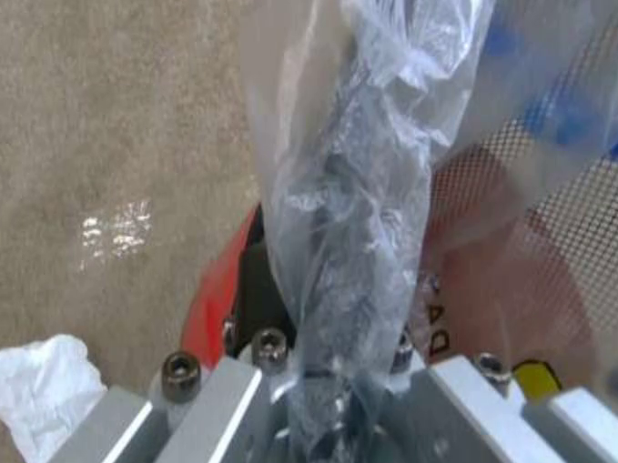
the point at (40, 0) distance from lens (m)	0.470
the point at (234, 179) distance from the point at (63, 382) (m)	0.241
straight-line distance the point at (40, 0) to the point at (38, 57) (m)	0.057
